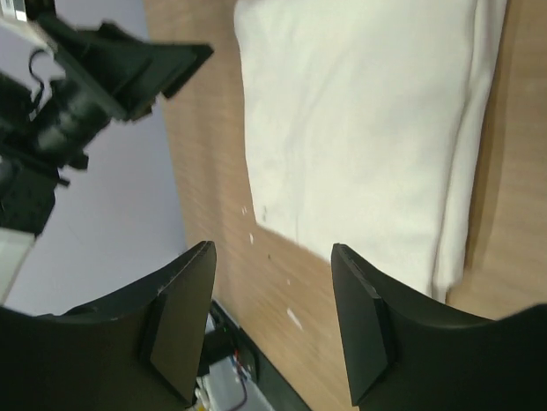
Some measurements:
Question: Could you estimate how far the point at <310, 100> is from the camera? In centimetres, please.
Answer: Roughly 27.2 cm.

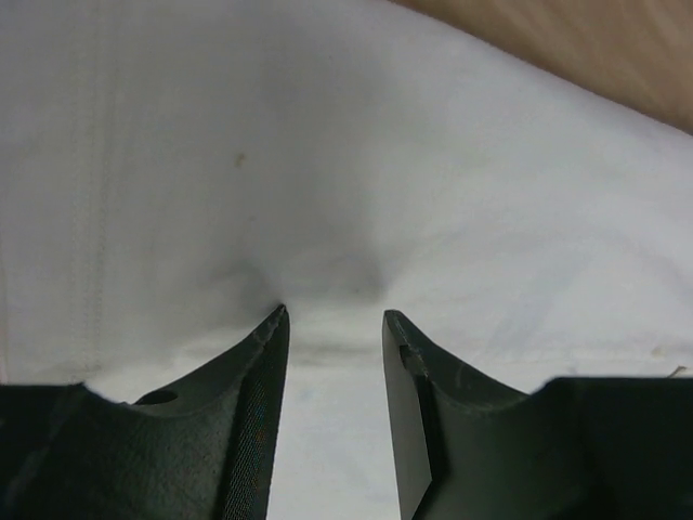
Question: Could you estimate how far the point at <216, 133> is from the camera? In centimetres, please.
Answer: Roughly 10.8 cm.

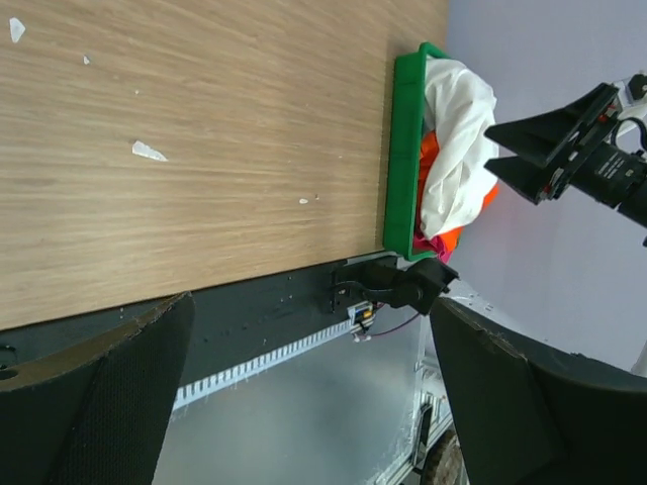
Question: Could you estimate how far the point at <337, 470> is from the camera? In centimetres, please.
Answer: Roughly 72.2 cm.

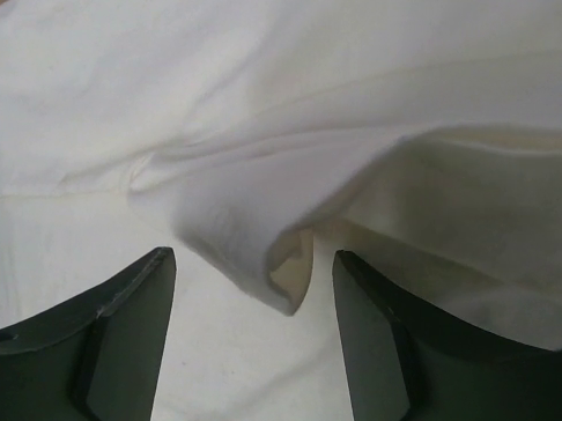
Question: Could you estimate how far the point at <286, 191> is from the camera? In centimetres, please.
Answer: Roughly 13.7 cm.

